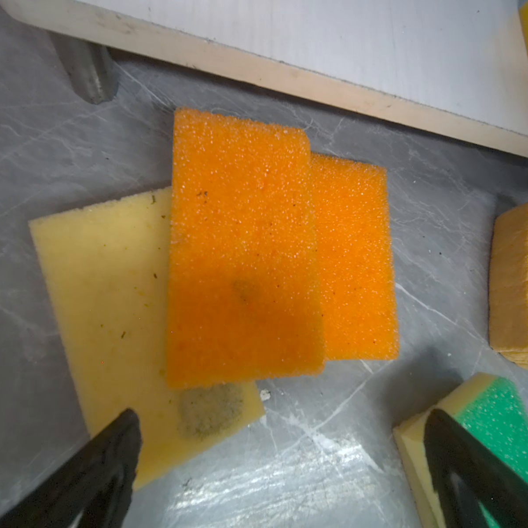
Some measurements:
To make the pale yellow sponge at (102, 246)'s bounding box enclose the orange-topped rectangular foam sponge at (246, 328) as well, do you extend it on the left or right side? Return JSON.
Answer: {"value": "right"}
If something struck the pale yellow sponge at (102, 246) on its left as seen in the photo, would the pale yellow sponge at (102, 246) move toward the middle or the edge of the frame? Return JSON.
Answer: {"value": "the middle"}
